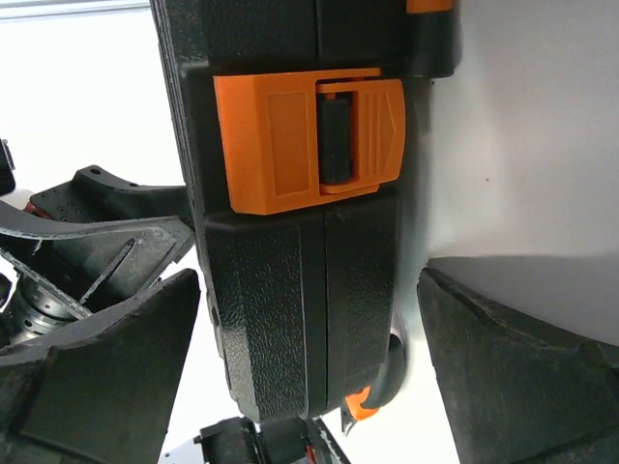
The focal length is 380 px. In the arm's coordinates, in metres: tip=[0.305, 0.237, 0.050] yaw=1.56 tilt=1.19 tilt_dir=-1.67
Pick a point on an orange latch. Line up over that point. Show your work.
Orange latch: at (267, 110)
Spot straight below the gripper: (406, 242)
Offset right in the image: about -0.002 m
Offset up in the image: about 0.071 m
Image right, in the arm's axes = (cos(yaw), sin(yaw)) = (cos(1.56), sin(1.56)) = (0.011, 1.000)
Image up, in the arm's axes = (-sin(yaw), cos(yaw)) = (-1.000, 0.011)
Move = offset right * image right + offset up * image up = -0.002 * (0.011, 1.000) + 0.071 * (-1.000, 0.011) = (-0.071, -0.001) m
New position = tip + move = (0.305, 0.237) + (-0.071, -0.001) = (0.234, 0.236) m
Distance to move = sqrt((-0.071)^2 + (-0.001)^2) = 0.071 m
Already lined up (within 0.02 m)? 0.071 >= 0.02, so no
